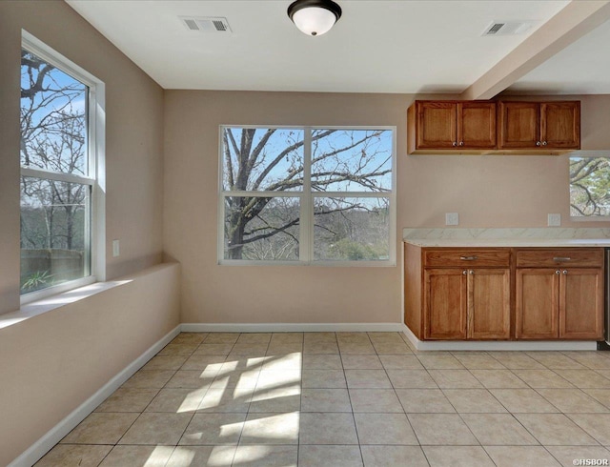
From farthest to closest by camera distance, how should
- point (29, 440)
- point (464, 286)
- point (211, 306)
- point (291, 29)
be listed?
point (211, 306), point (464, 286), point (291, 29), point (29, 440)

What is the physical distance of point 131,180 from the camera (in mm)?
2980

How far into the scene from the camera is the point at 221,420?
2.09 m

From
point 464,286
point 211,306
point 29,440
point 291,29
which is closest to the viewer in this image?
point 29,440

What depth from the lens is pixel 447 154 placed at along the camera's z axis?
3.70 meters

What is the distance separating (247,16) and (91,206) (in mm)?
1728

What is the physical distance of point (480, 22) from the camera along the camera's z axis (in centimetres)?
237

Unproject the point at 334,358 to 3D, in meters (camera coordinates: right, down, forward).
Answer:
(0.25, 1.09, 3.02)

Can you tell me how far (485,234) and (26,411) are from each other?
13.0ft

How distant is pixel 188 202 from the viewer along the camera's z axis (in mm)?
3713

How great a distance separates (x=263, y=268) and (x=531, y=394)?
2.52m

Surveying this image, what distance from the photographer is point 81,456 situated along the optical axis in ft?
5.84

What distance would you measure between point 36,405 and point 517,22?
3.66 m

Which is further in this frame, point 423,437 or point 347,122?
point 347,122

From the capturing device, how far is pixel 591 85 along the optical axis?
3.46 m

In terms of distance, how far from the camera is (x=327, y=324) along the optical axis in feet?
12.3

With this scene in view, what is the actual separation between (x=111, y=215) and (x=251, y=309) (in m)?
1.68

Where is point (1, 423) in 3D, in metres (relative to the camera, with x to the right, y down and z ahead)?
(-1.34, 0.84, 1.54)

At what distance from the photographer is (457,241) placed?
3.34 meters

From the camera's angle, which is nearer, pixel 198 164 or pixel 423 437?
pixel 423 437

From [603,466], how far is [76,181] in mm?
3439

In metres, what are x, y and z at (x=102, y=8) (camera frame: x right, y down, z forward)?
(-1.30, -1.44, 2.23)
